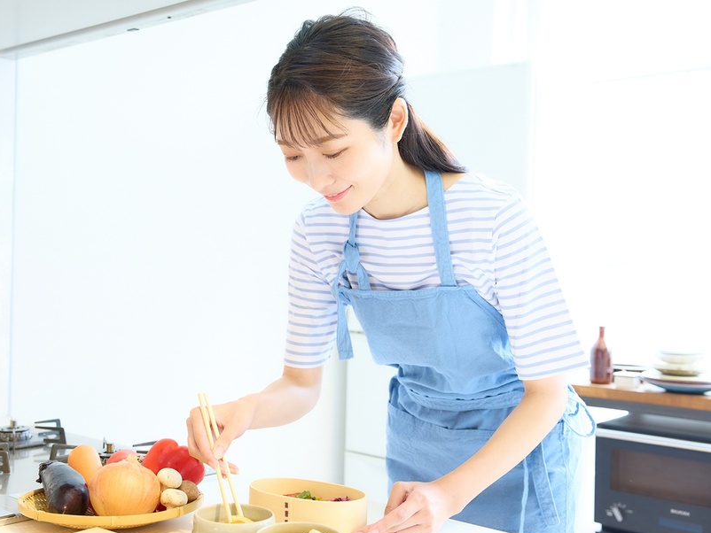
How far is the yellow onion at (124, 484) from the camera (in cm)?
98.6
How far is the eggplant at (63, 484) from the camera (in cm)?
99.6
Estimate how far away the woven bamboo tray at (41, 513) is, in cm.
96.7
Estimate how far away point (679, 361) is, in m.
2.385
